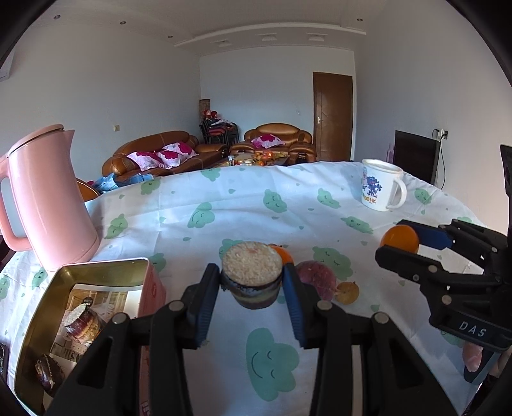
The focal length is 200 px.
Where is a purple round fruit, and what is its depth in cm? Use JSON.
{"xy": [312, 272], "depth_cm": 16.2}
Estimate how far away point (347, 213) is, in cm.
34.9
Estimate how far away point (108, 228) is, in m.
0.313
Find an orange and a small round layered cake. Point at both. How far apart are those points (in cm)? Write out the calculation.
Orange: pixel (402, 237), depth ~ 11.7 cm
Small round layered cake: pixel (251, 265), depth ~ 11.1 cm
Difference in the image plane ~ 11.8 cm
Depth difference = 11.7 - 11.1 = 0.6 cm
Total distance = sqrt(difference in the image plane**2 + depth difference**2) = sqrt(11.8**2 + 0.6**2) = 11.8 cm
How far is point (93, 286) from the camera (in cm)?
18.2
